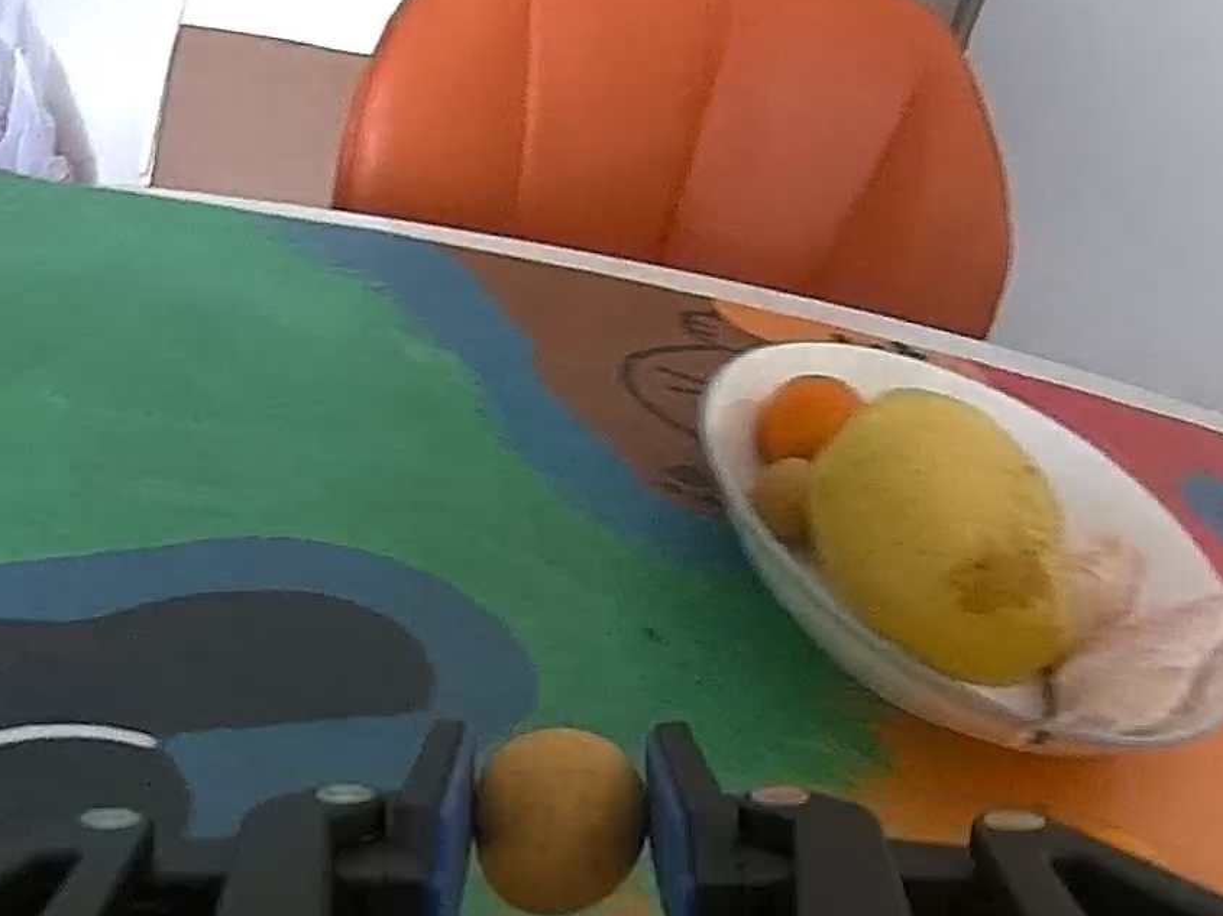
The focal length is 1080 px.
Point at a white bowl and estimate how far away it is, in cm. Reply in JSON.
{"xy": [1097, 498], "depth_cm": 38.2}
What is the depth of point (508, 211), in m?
0.71
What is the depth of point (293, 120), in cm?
166.1
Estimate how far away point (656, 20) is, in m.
0.70
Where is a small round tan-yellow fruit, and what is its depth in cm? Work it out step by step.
Position in the image: (559, 798)
Edges: (560, 728), (560, 915)
Size in the image = 915 - 728 = 187 px
Actual size: about 2.4 cm
Depth = focal length * actual size / size in the image = 1080 * 2.4 / 187 = 13.9 cm
